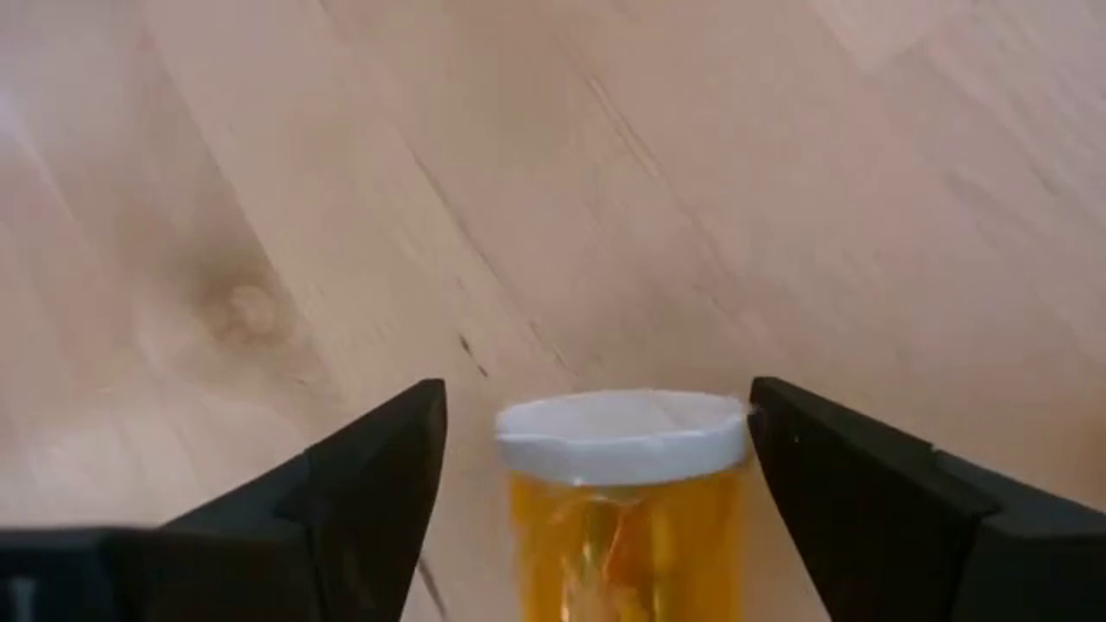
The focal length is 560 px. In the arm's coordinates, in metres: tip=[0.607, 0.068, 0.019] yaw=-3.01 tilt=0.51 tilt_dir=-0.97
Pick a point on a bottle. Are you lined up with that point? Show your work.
Bottle: at (624, 493)
Going straight down, the gripper lands at: (607, 406)
Gap right in the image ≈ 0.004 m
Gap up in the image ≈ -0.013 m
Image right, in the arm's axes = (cos(yaw), sin(yaw)) = (cos(-3.01), sin(-3.01)) = (-0.991, -0.131)
Image up, in the arm's axes = (-sin(yaw), cos(yaw)) = (0.131, -0.991)
Move = gap right * image right + gap up * image up = 0.004 * (-0.991, -0.131) + (-0.013) * (0.131, -0.991) = (-0.006, 0.012) m
Goal = tip + move = (0.607, 0.068) + (-0.006, 0.012) = (0.601, 0.080) m
Length of the move = sqrt((-0.006)^2 + 0.012^2) = 0.013 m
Lined up (within 0.02 m)? 0.013 < 0.02, so yes
